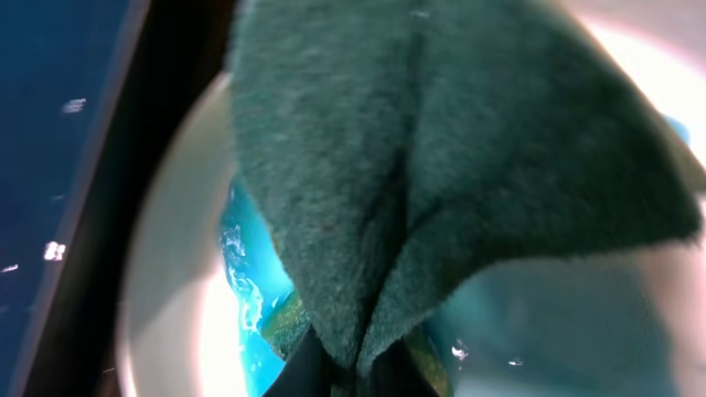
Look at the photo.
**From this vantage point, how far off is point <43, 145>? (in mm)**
Estimated at 102 millimeters.

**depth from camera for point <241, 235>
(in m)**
Close to 0.108 meters.

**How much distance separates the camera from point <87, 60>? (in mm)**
The depth is 98 millimeters.

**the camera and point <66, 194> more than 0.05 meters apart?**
yes

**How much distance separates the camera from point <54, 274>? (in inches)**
4.2 inches or so.

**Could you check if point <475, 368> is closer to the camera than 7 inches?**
yes

